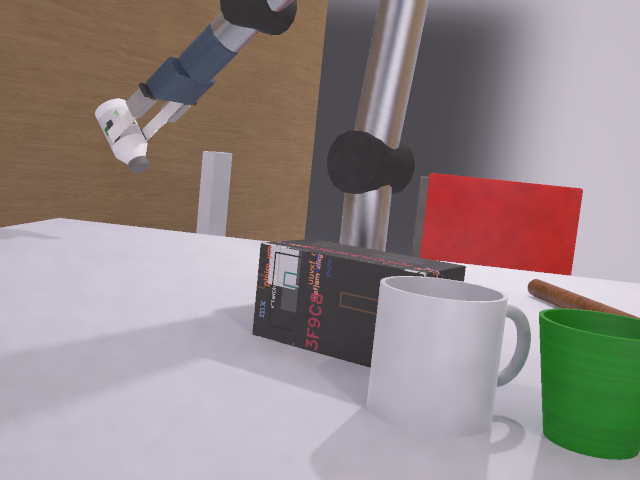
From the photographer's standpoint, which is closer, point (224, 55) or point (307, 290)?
point (307, 290)

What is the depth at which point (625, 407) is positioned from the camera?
0.450 metres

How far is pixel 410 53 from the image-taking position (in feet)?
2.705

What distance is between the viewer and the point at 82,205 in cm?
404.1

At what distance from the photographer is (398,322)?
1.561ft

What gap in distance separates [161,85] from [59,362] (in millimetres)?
603

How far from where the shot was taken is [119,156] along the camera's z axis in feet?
3.737

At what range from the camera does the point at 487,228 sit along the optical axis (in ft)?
6.867

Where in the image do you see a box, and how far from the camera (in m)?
[330, 294], 0.627 m

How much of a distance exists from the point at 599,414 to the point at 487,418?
71mm

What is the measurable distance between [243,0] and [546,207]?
1.340m

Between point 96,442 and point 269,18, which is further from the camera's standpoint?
point 269,18

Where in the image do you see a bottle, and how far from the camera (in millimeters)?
(127, 140), 1128 millimeters

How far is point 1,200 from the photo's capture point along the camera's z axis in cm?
360.1

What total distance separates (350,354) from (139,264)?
46.3 centimetres

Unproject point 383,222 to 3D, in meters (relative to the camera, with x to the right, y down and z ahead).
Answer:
(0.074, -0.020, 0.858)

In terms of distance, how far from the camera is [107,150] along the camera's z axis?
413.7cm

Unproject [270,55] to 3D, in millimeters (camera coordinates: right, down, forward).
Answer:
(-360, -1342, 5333)

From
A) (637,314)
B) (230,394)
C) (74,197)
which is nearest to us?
(230,394)
